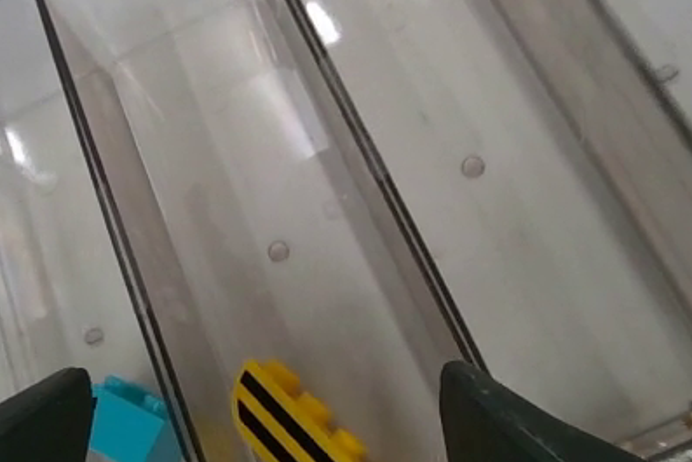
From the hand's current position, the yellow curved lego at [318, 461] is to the right.
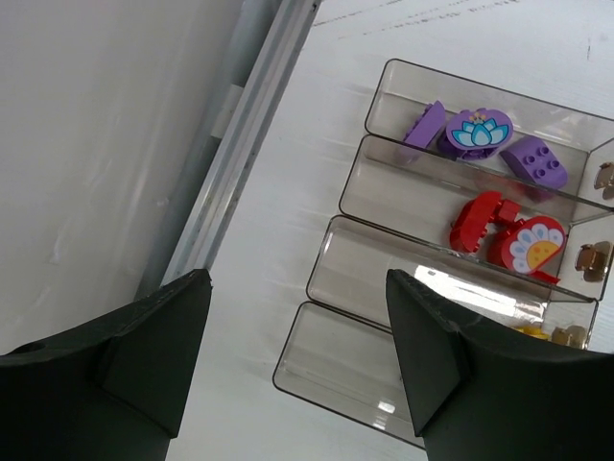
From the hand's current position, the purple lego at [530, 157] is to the right.
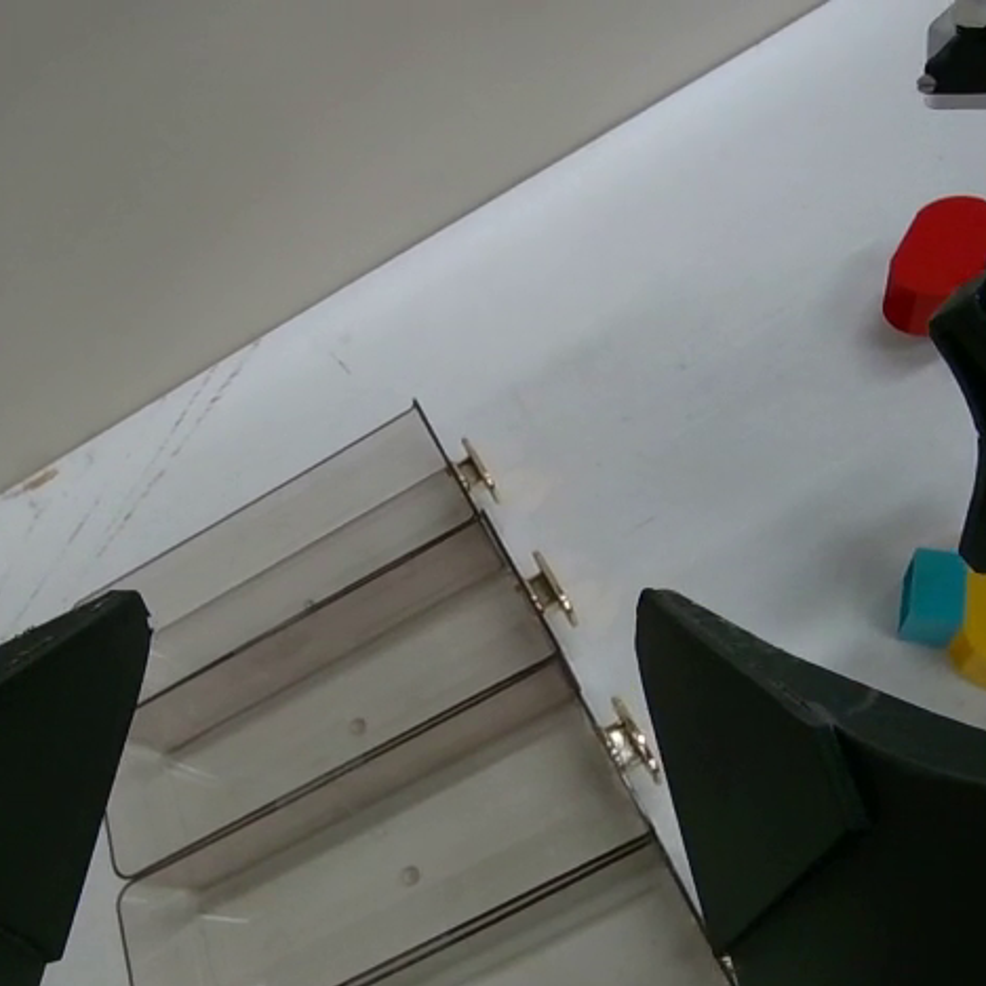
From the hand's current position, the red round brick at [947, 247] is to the right.
